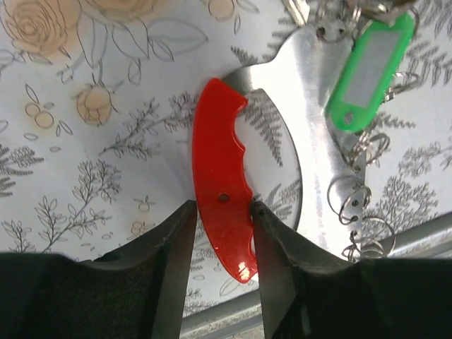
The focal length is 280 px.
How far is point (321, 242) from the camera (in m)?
0.163
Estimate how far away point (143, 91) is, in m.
0.126
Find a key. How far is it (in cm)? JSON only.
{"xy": [301, 13], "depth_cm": 11.6}
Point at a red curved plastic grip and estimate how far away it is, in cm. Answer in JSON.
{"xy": [223, 192], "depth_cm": 14.2}
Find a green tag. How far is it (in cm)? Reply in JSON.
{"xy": [376, 58], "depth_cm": 10.9}
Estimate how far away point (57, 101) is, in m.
0.127
